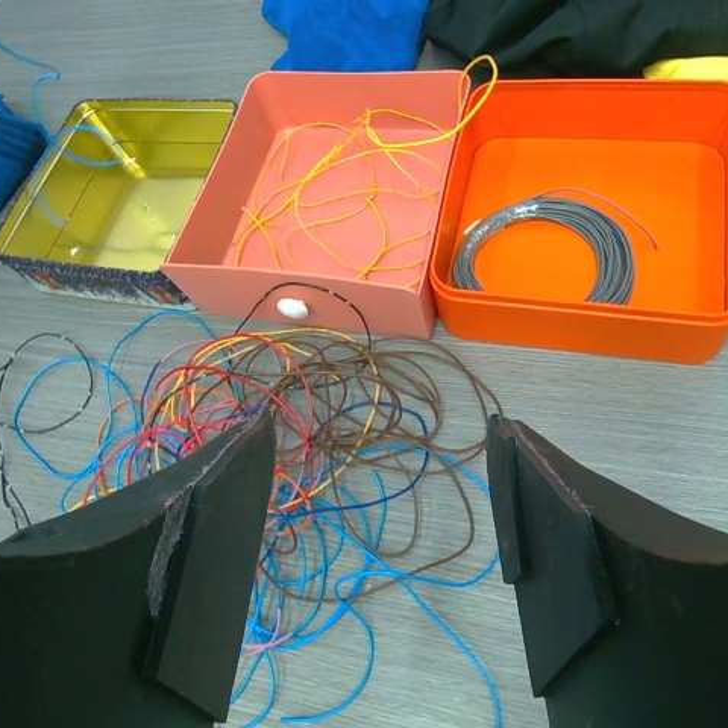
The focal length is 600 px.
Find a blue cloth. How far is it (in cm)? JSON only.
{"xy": [334, 34], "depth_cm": 52.0}
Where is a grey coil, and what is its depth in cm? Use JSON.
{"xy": [613, 284], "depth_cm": 39.1}
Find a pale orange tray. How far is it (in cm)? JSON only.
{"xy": [660, 147], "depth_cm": 44.0}
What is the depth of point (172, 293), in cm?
44.2
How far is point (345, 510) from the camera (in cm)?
37.1
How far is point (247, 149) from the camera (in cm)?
48.4
